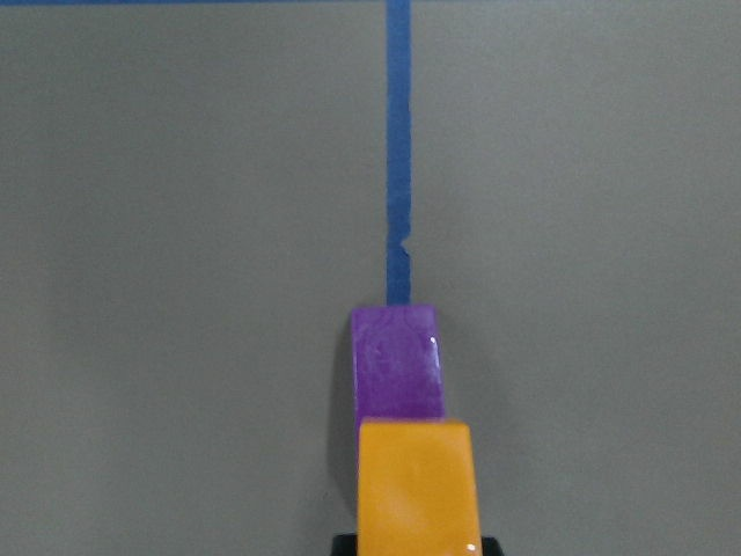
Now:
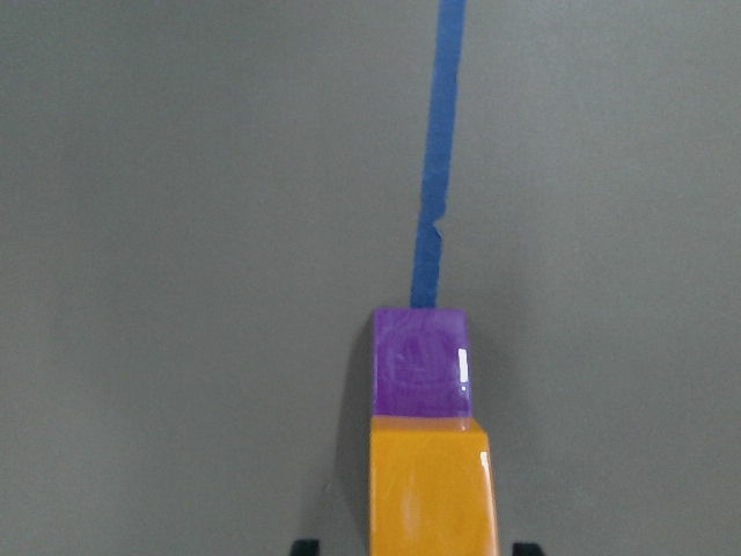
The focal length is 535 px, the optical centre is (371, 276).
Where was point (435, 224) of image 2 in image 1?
[403, 243]
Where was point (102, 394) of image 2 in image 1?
[113, 429]
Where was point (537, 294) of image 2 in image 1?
[502, 298]
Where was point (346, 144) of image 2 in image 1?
[314, 177]
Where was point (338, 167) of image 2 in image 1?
[308, 199]
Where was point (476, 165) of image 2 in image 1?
[435, 185]
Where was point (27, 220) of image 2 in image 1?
[25, 276]
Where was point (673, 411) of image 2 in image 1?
[634, 393]
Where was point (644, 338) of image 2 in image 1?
[602, 329]
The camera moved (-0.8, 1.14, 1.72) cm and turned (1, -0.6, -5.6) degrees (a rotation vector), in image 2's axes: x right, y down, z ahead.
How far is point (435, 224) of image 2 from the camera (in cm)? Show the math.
Match in image 1: (403, 243)
Lens distortion: small
Corrected for the turn = (403, 243) rotated by (-1, 0.6, 5.6) degrees = (411, 256)
Disparity in y = 256 - 224 = 32 px
Pixels from centre = 256 - 276 = -20 px
Depth = (focal length · move down - pixels from centre · move ahead) / disparity = (535 · 1.14 - (-20) · 1.72) / 32 = (609.9 - (-34.4)) / 32 = 644.3 / 32 = 20.1 cm
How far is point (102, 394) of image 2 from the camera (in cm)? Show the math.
Match in image 1: (113, 429)
Lens distortion: small
Corrected for the turn = (113, 429) rotated by (-1, 0.6, 5.6) degrees = (105, 413)
Disparity in y = 413 - 394 = 19 px
Pixels from centre = 413 - 276 = 137 px
Depth = (focal length · move down - pixels from centre · move ahead) / disparity = (535 · 1.14 - 137 · 1.72) / 19 = (609.9 - 235.64) / 19 = 374.26 / 19 = 19.7 cm
